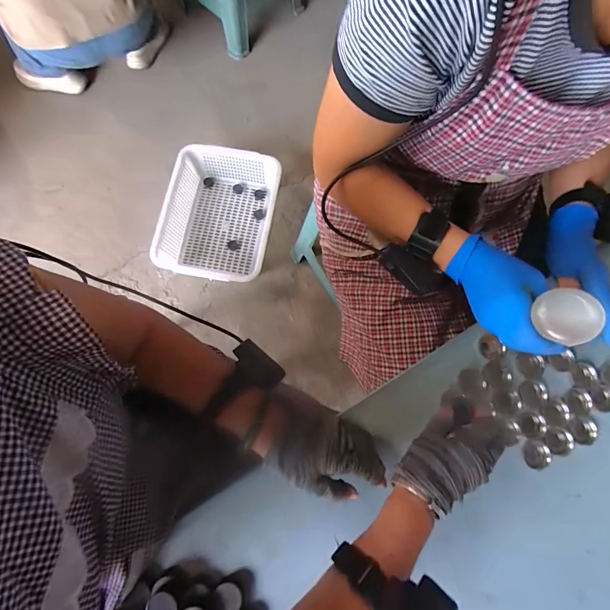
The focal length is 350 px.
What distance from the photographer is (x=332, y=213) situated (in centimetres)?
58.3

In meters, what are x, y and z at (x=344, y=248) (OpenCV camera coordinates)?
(0.064, -0.092, 0.572)

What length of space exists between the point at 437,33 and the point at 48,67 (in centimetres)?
153.9

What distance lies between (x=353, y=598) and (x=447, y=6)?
469 mm

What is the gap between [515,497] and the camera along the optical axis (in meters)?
0.472

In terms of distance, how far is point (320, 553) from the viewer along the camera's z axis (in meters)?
0.421

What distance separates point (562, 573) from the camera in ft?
1.417

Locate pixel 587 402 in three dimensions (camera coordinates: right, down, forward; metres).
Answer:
(0.361, 0.124, 0.453)

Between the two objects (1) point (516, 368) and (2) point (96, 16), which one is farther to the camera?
(2) point (96, 16)

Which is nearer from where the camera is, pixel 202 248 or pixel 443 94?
pixel 443 94

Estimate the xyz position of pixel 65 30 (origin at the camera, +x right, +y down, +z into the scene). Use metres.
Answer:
(-0.725, -0.830, 1.072)

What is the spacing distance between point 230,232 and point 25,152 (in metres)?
0.922

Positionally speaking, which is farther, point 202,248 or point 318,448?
point 202,248

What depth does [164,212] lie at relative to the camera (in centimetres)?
109.7

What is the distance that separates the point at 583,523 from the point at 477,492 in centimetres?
12.9

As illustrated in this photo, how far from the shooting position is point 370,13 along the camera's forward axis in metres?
0.279

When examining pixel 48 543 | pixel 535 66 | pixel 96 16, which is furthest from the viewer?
pixel 96 16

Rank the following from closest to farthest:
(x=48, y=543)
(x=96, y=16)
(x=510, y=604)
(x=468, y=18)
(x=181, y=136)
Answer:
(x=48, y=543) < (x=468, y=18) < (x=510, y=604) < (x=96, y=16) < (x=181, y=136)

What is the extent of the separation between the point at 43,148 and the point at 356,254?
4.837ft

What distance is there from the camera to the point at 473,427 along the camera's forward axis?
1.274 feet

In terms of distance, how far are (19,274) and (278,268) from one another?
92.9 centimetres

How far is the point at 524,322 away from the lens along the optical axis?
1.200ft

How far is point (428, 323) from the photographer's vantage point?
21.38 inches
